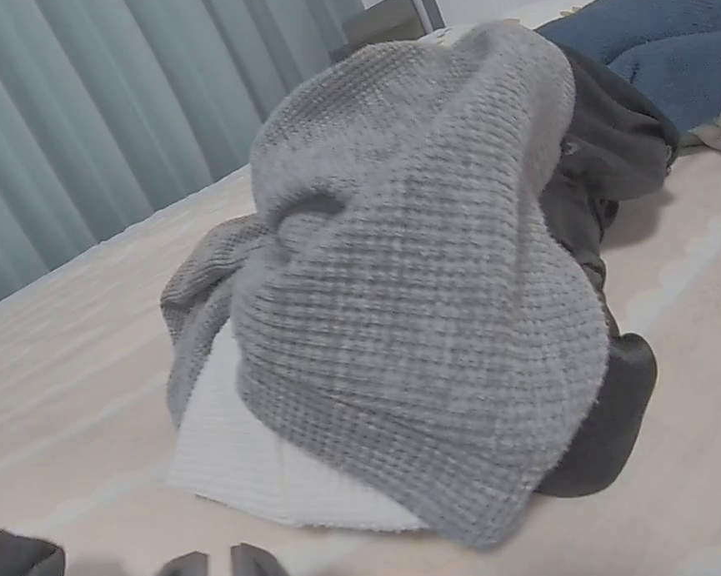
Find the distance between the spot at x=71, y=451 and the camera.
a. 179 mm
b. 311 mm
a
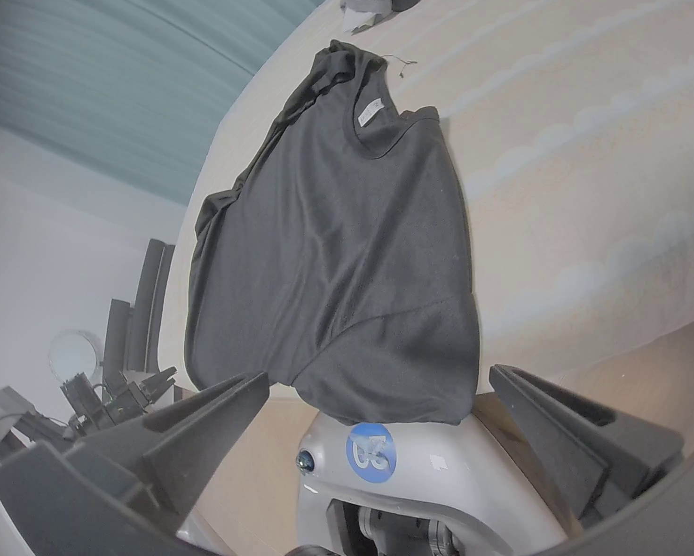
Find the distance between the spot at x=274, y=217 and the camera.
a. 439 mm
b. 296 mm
b
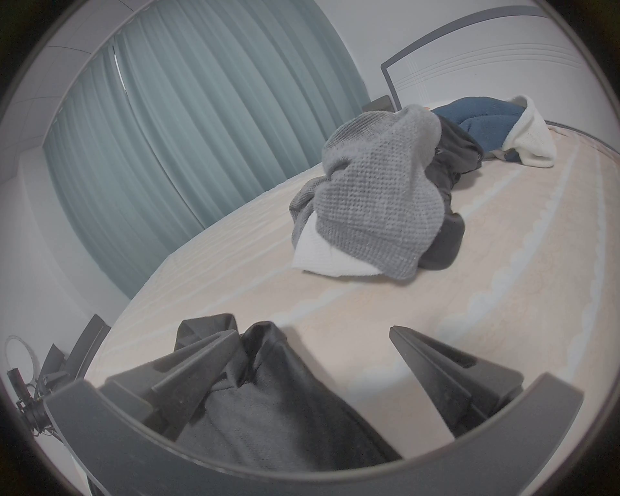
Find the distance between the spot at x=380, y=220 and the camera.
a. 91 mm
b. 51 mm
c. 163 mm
a
